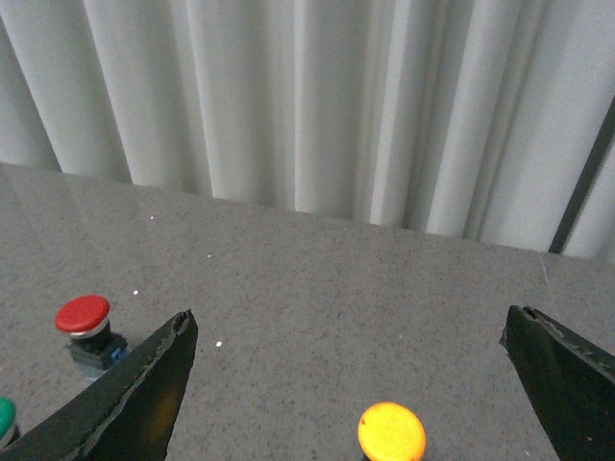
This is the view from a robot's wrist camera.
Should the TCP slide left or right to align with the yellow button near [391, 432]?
For alignment with the yellow button near [391, 432], the direction of travel is right.
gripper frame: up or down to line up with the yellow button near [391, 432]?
To aim directly at the yellow button near [391, 432], the end effector must shift, in its own frame, down.
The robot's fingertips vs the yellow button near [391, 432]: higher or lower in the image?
The robot's fingertips are higher in the image.
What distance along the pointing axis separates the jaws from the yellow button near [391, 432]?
Ignoring sideways offset, the yellow button near [391, 432] is ahead of the fingertips along the gripper's pointing direction by 5.7 cm.
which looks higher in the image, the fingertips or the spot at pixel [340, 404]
The fingertips are higher in the image.
